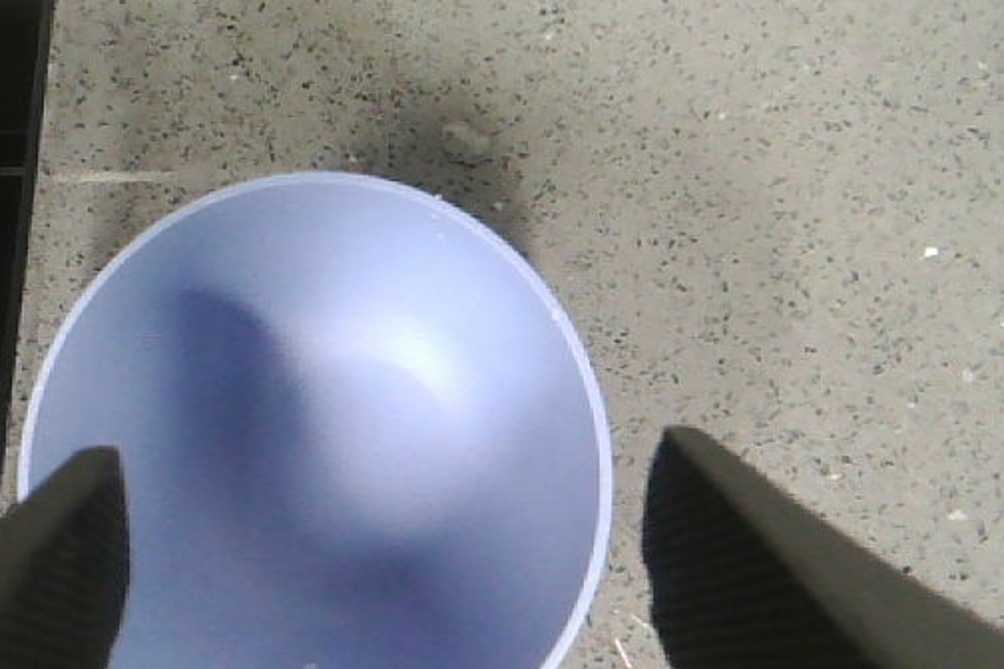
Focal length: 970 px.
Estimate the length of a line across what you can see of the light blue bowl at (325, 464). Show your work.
True size ≈ 14.7 cm
Edges: (26, 457), (610, 457)
Size in pixels = 610 - 26 = 584 px
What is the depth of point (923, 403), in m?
0.29
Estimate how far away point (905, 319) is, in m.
0.29
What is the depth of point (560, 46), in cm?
32.9
